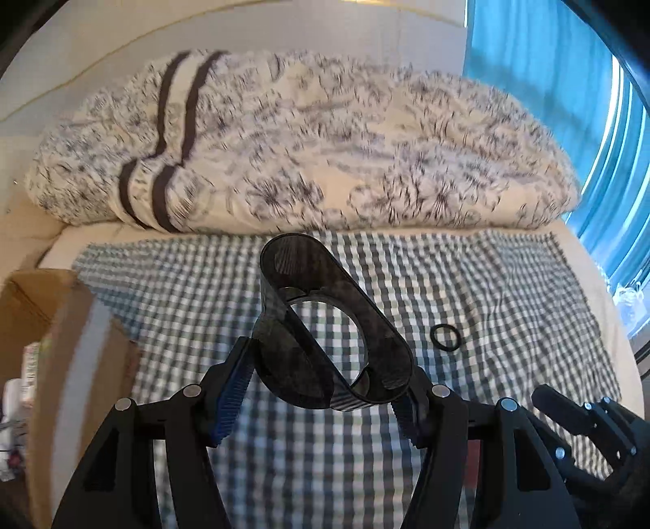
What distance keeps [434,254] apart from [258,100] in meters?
0.520

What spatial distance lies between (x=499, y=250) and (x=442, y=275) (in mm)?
132

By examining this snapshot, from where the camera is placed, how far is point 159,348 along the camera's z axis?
264mm

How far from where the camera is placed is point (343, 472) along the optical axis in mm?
181

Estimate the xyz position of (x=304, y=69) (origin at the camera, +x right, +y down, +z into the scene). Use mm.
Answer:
(-28, -535, 477)

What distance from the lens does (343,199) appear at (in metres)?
0.360

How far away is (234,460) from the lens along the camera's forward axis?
0.606 feet

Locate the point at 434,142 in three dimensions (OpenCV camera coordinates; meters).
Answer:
(0.249, -0.284, 0.424)

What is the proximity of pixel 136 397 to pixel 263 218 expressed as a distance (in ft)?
1.000

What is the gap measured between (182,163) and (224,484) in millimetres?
535

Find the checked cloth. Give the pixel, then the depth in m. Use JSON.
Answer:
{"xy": [488, 285], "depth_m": 0.303}

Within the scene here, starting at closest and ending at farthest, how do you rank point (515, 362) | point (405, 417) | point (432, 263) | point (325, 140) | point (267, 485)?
1. point (405, 417)
2. point (267, 485)
3. point (515, 362)
4. point (432, 263)
5. point (325, 140)

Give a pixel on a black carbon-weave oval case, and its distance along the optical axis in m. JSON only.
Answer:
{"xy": [325, 325], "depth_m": 0.290}

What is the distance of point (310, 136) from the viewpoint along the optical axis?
17.38 inches

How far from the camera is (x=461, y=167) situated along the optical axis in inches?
14.62

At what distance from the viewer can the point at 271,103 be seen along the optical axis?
485 millimetres

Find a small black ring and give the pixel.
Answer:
[445,337]

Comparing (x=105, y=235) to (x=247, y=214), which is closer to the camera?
(x=247, y=214)

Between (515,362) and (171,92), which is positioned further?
(171,92)

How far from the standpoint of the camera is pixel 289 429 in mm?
210

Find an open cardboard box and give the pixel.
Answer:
[61, 325]
